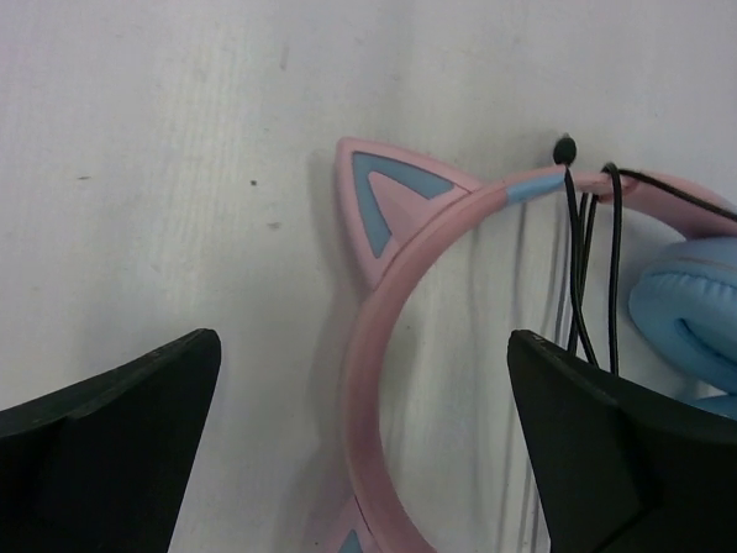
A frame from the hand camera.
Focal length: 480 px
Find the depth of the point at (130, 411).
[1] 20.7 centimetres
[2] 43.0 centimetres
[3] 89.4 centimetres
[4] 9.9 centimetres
[4]
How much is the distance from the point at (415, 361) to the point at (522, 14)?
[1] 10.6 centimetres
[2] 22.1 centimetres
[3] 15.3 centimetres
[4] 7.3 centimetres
[3]
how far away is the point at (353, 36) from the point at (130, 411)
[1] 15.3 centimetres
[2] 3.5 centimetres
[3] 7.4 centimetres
[1]
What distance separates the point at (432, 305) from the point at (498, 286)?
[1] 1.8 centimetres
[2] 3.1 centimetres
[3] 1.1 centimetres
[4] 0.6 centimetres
[2]
